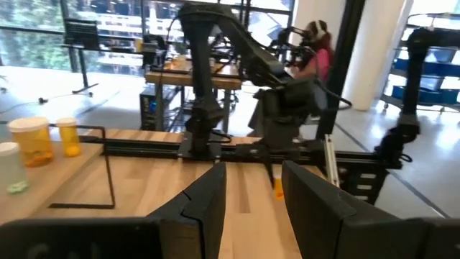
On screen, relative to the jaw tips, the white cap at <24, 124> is higher.
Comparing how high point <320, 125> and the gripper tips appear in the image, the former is higher.
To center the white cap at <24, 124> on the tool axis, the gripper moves 30.5 cm to the left and 4.7 cm down.
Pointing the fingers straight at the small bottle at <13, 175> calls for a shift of 27.9 cm to the left and 9.2 cm down.
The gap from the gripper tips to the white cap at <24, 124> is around 37.4 cm.
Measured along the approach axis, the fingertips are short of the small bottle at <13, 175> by 15.0 cm.
